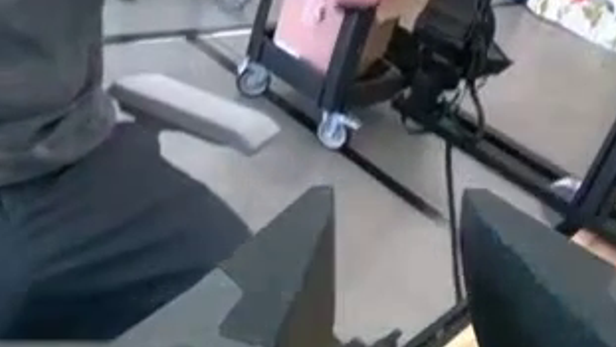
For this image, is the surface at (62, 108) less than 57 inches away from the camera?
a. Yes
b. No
a. Yes
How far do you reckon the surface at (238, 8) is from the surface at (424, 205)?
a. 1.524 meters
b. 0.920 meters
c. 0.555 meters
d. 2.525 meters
a. 1.524 meters
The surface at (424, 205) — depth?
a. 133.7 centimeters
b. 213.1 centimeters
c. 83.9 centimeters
b. 213.1 centimeters
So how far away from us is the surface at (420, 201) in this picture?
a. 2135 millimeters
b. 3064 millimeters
a. 2135 millimeters
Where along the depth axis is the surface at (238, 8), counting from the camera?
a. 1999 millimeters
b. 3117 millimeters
b. 3117 millimeters
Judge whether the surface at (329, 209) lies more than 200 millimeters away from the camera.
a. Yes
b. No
b. No
